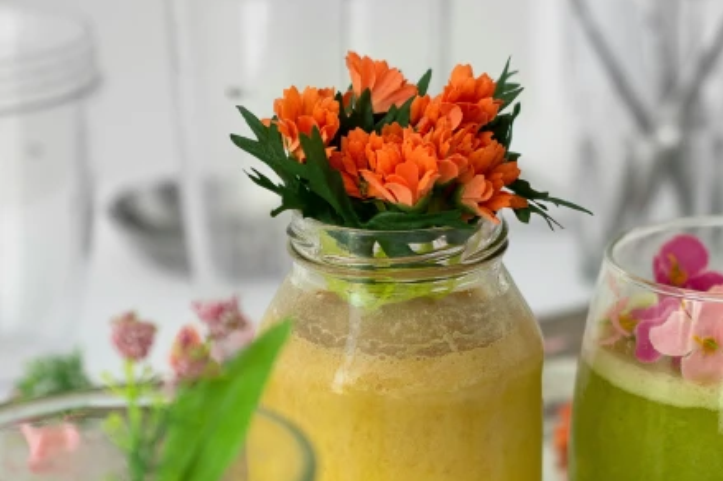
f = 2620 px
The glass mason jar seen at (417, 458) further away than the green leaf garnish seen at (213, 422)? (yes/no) yes
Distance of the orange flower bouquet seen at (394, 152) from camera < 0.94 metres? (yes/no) yes
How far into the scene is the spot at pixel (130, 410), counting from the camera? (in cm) 60.6 centimetres
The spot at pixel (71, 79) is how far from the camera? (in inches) 41.7 inches
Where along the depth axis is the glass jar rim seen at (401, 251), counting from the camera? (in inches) 27.5 inches
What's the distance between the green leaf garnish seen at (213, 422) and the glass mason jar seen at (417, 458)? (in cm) 13.7 centimetres
